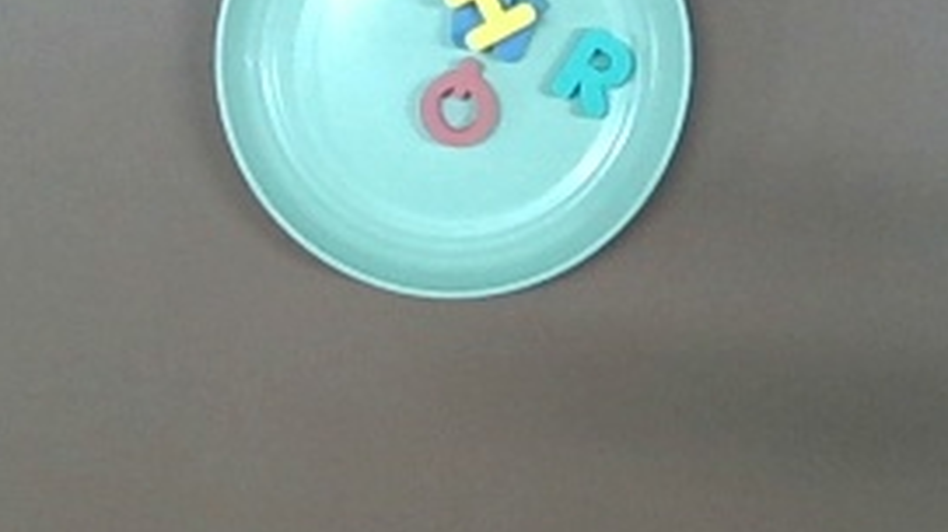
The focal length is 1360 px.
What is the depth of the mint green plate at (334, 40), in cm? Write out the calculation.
True size ≈ 19.9 cm
Opposite edges: (218, 59), (690, 59)
Apparent size = 690 − 218 = 472 px
Depth = focal length × true size ÷ apparent size = 1360 × 19.9 ÷ 472 = 57.3 cm
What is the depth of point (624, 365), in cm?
60.8
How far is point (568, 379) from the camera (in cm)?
60.9
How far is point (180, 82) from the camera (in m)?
0.60
